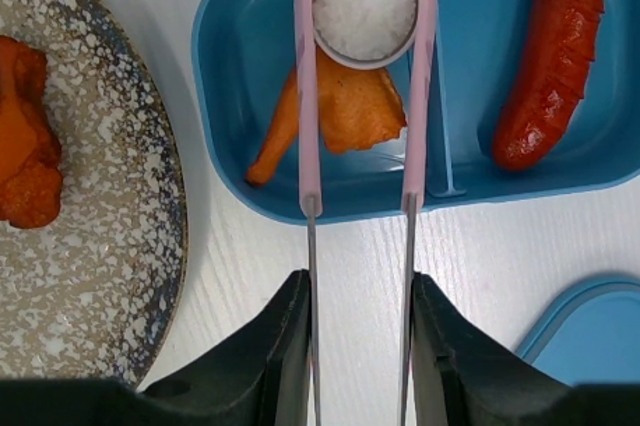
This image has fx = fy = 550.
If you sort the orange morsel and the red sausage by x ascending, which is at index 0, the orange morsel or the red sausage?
The orange morsel
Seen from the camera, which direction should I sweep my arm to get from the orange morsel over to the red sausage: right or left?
Right
